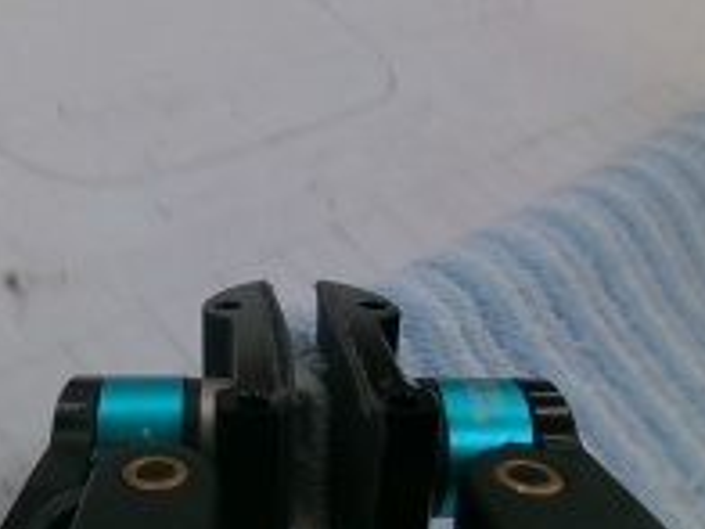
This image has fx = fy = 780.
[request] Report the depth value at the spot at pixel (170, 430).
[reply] 3.2 in.
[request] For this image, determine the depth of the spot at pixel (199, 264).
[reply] 6.6 in.
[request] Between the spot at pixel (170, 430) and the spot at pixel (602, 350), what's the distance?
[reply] 5.5 in.
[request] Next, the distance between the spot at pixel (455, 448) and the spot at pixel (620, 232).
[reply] 5.9 in.
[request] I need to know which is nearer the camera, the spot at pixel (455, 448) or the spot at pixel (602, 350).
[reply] The spot at pixel (455, 448).
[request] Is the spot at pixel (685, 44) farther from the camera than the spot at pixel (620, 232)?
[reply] Yes.
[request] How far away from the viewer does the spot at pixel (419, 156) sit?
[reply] 9.4 in.
